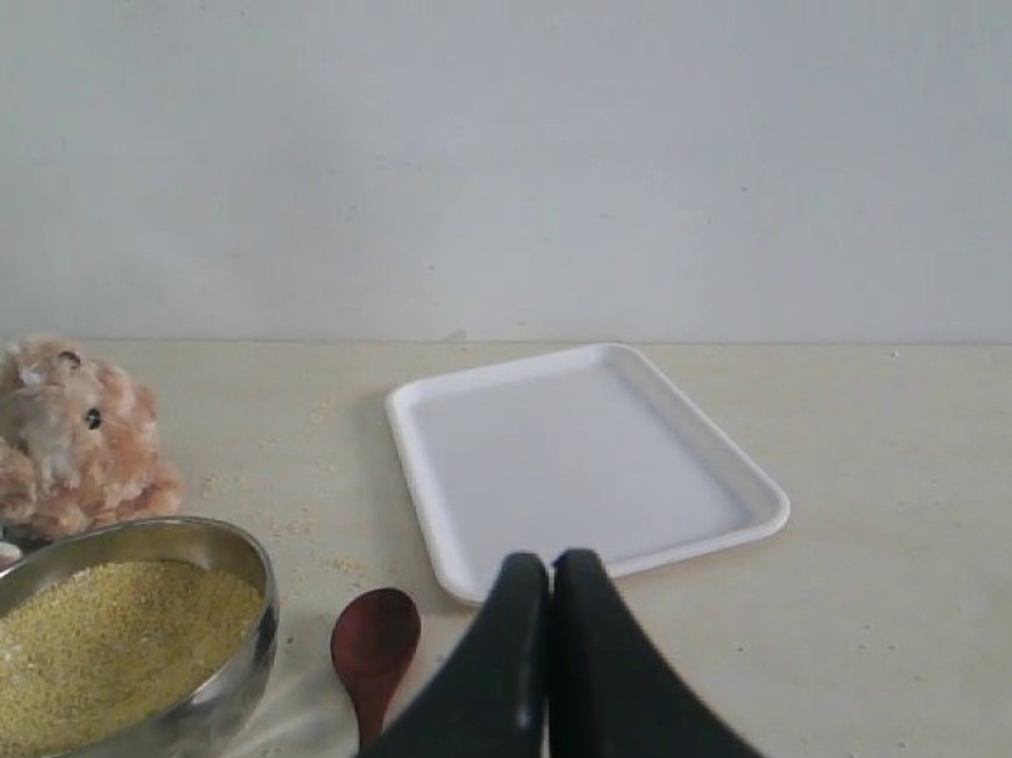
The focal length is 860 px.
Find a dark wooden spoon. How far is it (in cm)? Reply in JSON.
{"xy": [374, 638], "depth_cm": 40.2}
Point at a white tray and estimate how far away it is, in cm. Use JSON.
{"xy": [553, 453], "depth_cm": 55.4}
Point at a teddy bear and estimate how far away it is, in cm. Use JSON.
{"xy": [83, 467], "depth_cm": 43.5}
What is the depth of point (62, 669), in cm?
35.3
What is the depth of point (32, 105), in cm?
66.3
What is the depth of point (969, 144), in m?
0.58
